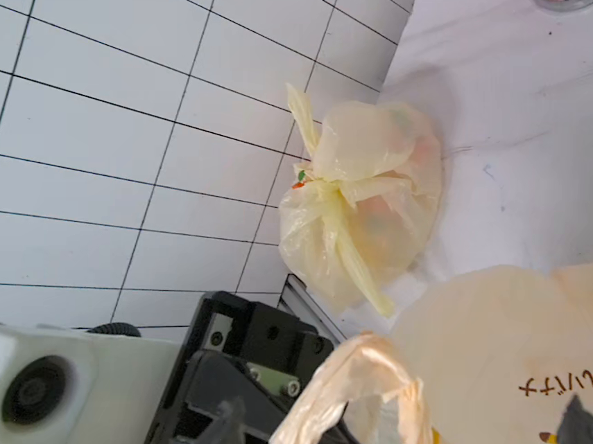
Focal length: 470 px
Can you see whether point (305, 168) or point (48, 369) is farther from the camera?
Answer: point (305, 168)
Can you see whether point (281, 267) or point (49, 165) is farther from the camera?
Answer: point (281, 267)
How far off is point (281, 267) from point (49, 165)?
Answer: 36.4 centimetres
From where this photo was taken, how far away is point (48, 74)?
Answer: 57.2 centimetres
